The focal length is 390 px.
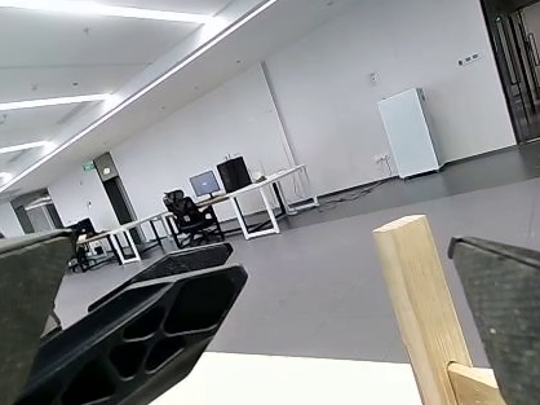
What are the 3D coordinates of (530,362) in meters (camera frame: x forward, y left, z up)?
(0.074, -0.049, -0.030)

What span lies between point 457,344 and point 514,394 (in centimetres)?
13.4

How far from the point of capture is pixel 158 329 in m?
0.120

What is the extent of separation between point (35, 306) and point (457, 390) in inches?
7.64

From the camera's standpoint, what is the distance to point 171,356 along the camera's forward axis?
121 millimetres

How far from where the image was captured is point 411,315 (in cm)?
19.2

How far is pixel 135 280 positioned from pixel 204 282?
1.08 inches

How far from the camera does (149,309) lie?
0.397ft

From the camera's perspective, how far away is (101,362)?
11.2 centimetres

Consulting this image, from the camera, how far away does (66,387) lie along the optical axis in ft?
0.358

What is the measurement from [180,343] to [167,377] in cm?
1.1

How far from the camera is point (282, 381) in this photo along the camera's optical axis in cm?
51.4

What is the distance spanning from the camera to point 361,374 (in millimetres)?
466

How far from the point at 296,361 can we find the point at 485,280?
504 millimetres

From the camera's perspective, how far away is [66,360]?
0.363 feet

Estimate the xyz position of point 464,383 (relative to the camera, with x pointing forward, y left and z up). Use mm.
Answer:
(188, -94, -88)

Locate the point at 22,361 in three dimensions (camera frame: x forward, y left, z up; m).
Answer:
(0.077, 0.050, -0.032)

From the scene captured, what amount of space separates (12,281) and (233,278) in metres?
0.074
